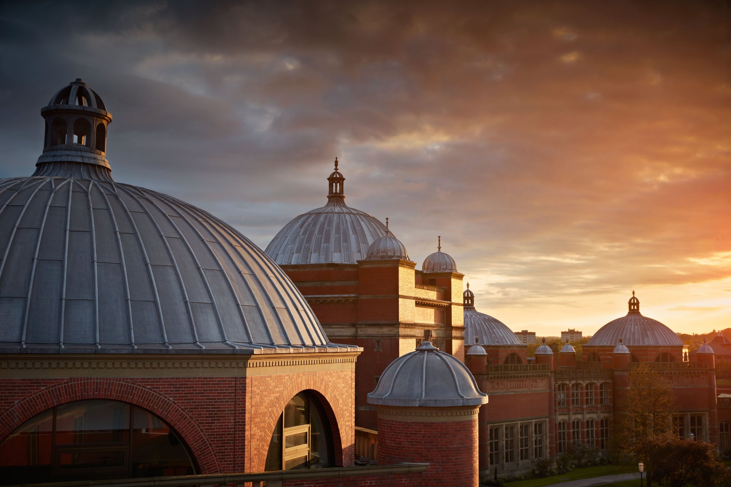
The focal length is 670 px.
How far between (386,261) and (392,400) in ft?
71.8

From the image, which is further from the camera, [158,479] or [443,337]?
[443,337]

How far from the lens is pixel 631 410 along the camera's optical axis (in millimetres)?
53906

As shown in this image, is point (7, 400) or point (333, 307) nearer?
point (7, 400)

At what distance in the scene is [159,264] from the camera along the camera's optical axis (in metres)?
16.3

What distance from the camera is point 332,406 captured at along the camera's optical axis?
18.0m

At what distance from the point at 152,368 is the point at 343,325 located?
27.3 meters

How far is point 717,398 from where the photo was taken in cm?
6069

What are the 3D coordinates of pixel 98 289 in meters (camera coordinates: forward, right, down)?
(15.02, -6.03, 1.03)

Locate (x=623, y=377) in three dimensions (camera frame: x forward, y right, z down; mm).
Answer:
(56375, 21837, 11313)

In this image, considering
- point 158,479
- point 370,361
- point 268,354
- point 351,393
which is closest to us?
point 158,479

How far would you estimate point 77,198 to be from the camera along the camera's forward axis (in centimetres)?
1748

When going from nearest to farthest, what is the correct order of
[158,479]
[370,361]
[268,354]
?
[158,479] → [268,354] → [370,361]

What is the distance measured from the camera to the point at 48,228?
1602 centimetres

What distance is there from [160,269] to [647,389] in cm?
4852

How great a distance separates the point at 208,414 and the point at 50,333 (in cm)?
376

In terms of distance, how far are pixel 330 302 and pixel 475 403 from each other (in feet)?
78.4

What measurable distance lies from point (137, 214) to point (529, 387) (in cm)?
3780

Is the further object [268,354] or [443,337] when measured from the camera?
[443,337]

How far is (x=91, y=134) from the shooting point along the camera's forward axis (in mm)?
20812

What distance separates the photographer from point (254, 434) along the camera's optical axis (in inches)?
598

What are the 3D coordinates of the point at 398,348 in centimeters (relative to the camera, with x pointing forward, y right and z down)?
(3981, 194, 626)

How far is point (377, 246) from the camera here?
4106cm
